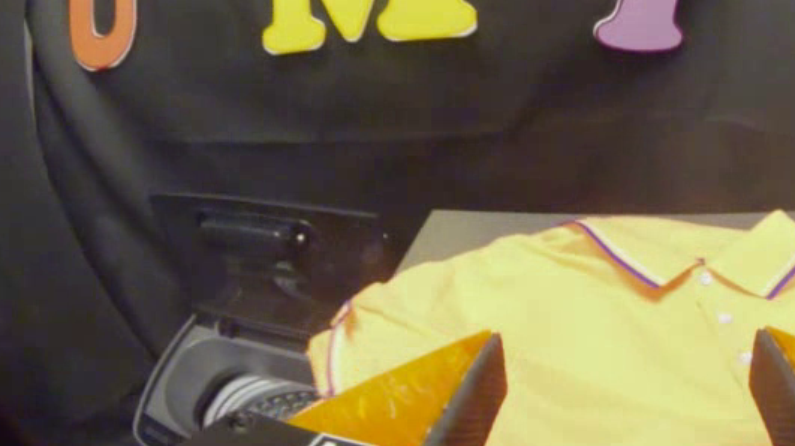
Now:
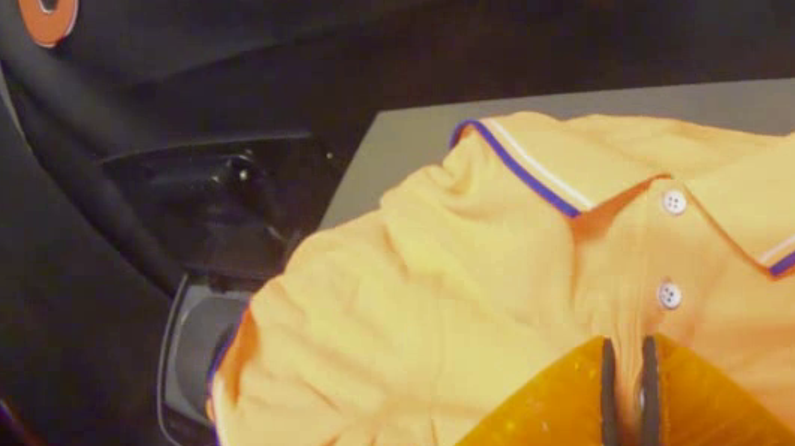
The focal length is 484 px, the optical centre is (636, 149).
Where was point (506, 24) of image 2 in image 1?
[517, 163]
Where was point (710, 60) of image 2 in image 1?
[682, 208]
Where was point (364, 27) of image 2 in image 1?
[397, 145]
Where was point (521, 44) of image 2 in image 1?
[527, 181]
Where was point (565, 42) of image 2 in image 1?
[563, 184]
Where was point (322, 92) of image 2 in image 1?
[347, 193]
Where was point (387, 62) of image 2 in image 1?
[410, 179]
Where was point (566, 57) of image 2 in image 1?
[562, 197]
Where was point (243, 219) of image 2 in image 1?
[281, 276]
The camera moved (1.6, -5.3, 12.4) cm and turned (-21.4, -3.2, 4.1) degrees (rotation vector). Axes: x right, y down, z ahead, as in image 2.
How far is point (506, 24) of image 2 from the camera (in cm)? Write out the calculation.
Same point in image 1: (517, 163)
Lens distortion: too large to triangulate
Estimated depth: about 61.9 cm
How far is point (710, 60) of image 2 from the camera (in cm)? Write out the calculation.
Same point in image 1: (682, 208)
Lens distortion: too large to triangulate
Estimated depth: about 72.3 cm
